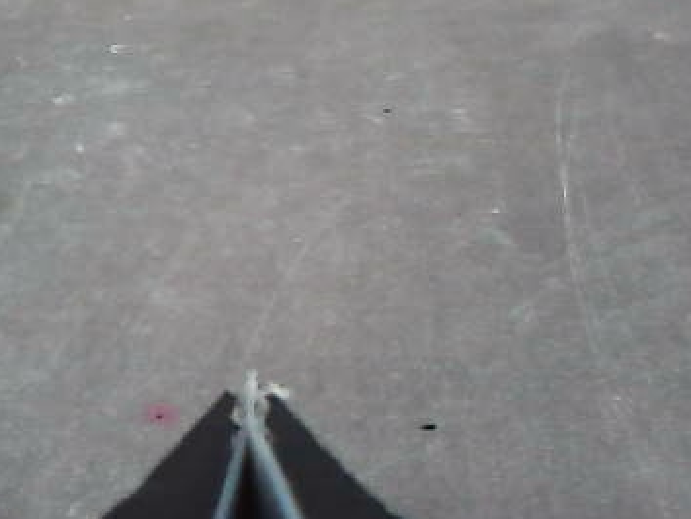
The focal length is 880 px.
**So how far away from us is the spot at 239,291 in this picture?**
It's 0.348 metres away.

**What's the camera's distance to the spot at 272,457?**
Depth: 0.104 metres.

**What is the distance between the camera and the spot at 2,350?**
I'd say 0.311 metres.

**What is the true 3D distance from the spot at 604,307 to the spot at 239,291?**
Just about 0.141 metres.

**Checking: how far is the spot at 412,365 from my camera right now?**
Maybe 0.317 metres.

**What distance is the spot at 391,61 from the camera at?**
0.551 metres.

